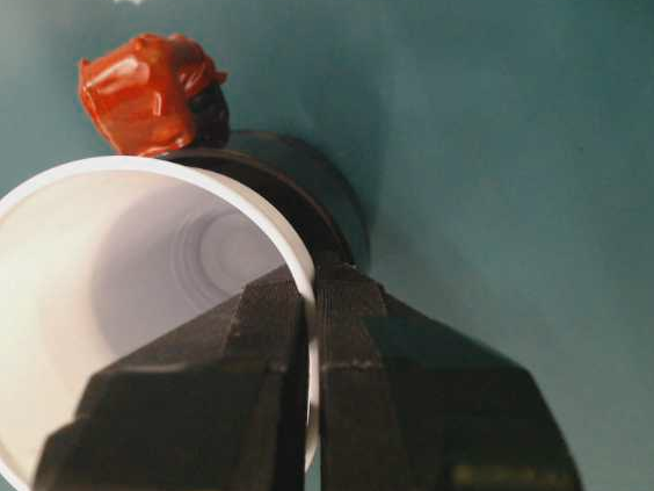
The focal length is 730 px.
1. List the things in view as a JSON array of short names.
["white cup", "dark round container", "shiny red wrapped object", "black gripper fingers", "blue-green surface"]
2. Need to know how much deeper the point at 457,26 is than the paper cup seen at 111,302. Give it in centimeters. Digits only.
5.2
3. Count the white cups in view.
One white cup
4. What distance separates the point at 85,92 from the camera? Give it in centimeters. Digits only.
15.3
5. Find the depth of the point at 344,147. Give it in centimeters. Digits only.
22.6
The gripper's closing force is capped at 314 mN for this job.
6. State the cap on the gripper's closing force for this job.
The gripper's closing force is capped at 314 mN.
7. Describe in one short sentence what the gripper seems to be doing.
The gripper seems to be holding a white cup by its rim, either picking it up or placing it by a dark round object.
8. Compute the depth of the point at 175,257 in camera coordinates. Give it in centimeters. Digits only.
17.9
